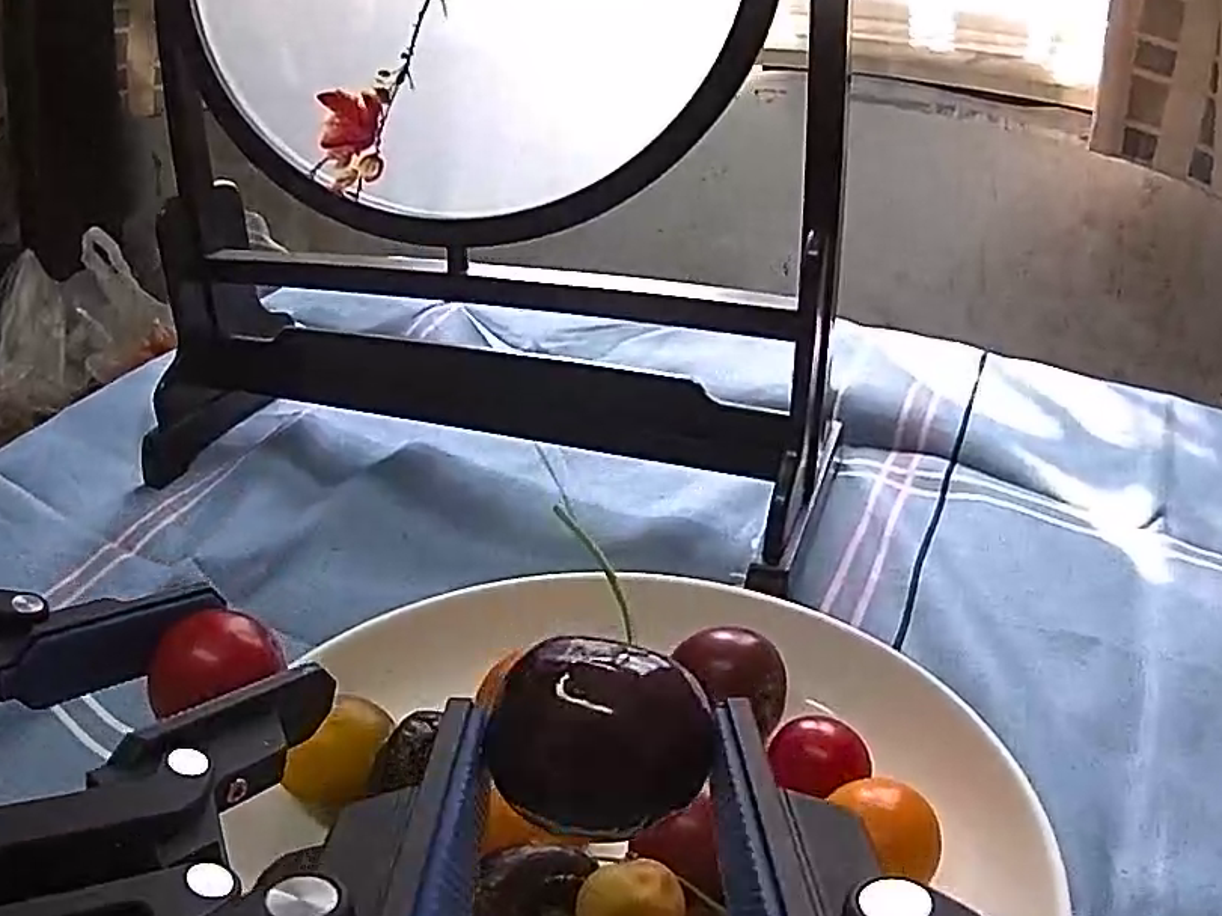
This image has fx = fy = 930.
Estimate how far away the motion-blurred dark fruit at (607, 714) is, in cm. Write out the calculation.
Physical span ≈ 2.7 cm
Edge pixels: (572, 835), (628, 645)
Span in pixels = √((628 - 572)² + (835 - 645)²) = 198 px
Distance = focal length × physical span / span in pixels = 930 × 2.7 / 198 = 12.7 cm
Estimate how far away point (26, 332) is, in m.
1.101
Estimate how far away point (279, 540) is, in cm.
41.1
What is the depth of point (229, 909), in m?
0.074
